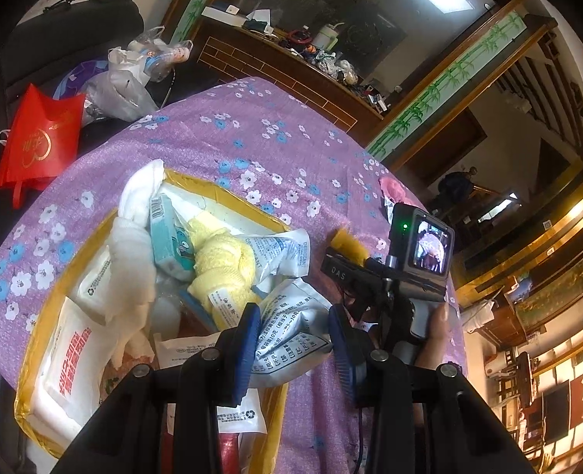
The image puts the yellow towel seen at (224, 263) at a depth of 16.9 cm.
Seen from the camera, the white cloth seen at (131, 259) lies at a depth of 14.6 cm.
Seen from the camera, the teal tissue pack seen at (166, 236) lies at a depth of 16.9 cm.
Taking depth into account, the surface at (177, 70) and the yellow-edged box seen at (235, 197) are 117.1 cm apart.
